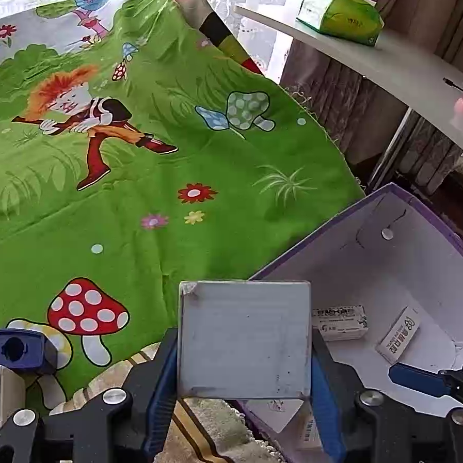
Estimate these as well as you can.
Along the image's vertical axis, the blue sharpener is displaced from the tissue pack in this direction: down.
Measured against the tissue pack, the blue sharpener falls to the left in the image.
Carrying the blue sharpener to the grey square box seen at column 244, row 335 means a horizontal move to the right in the frame.
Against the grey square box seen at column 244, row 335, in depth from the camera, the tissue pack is farther.
